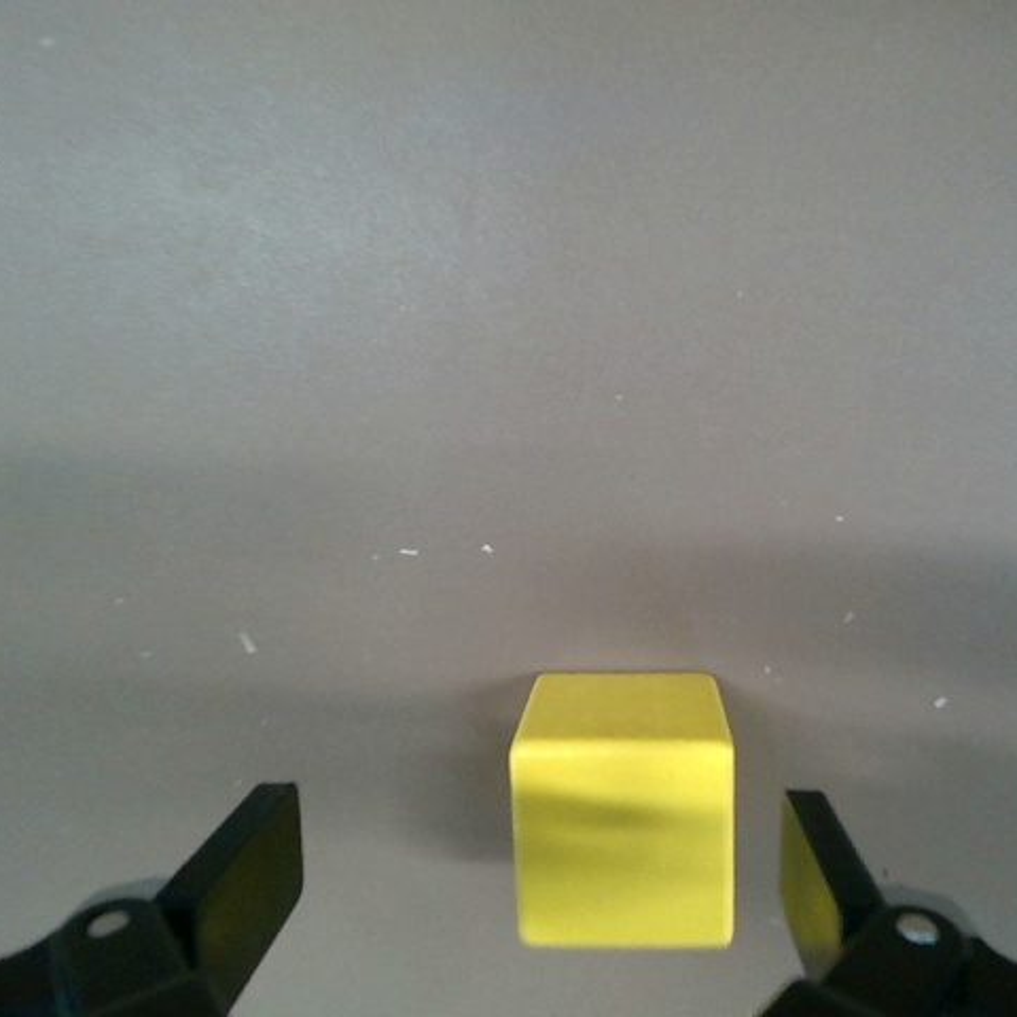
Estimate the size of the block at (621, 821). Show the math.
Actual size ≈ 6.7 cm
Edges: (621, 672), (621, 948)
Size in the image = 948 - 672 = 276 px
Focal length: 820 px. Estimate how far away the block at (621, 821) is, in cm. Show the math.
Distance from the camera = focal length · actual size / size in the image = 820 · 6.7 / 276 = 19.9 cm
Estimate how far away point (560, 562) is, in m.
0.22
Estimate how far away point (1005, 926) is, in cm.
23.4
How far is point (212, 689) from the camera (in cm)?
23.2
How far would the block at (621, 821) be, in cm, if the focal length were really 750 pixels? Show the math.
Distance from the camera = focal length · actual size / size in the image = 750 · 6.7 / 276 = 18.2 cm
